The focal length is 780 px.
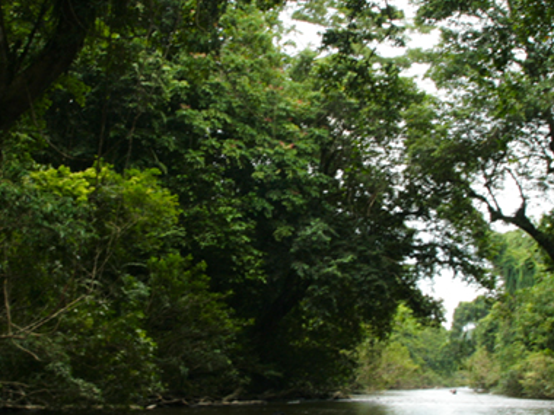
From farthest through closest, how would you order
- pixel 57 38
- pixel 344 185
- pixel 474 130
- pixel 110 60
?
pixel 344 185, pixel 474 130, pixel 110 60, pixel 57 38

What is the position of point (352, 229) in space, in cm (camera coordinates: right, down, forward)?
(306, 93, 3221)

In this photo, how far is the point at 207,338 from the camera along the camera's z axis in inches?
1203

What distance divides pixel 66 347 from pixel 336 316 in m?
14.7

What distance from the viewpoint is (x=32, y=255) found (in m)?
18.5

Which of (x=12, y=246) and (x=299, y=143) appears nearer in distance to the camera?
(x=12, y=246)

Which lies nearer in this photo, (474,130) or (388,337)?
(474,130)

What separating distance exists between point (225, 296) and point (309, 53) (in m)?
11.5

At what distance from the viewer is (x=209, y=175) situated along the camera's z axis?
29.5 meters

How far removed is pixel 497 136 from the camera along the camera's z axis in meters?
27.3

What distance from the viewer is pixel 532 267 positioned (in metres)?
32.1

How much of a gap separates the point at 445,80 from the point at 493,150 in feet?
12.9

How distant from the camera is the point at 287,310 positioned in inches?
1431

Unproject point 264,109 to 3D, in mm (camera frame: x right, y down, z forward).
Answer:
(-528, -3942, 32211)

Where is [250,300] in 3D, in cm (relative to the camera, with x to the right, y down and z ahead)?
(-125, 430, 3553)

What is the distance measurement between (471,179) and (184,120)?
1084cm

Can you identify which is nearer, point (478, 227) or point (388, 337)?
point (478, 227)

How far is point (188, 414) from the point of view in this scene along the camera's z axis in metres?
26.9

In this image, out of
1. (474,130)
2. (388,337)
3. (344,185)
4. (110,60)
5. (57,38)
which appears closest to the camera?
(57,38)

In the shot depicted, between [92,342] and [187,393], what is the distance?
11.7 m

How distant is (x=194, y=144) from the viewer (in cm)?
3072

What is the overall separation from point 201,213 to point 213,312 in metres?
3.86

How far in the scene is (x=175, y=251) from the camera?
28909mm
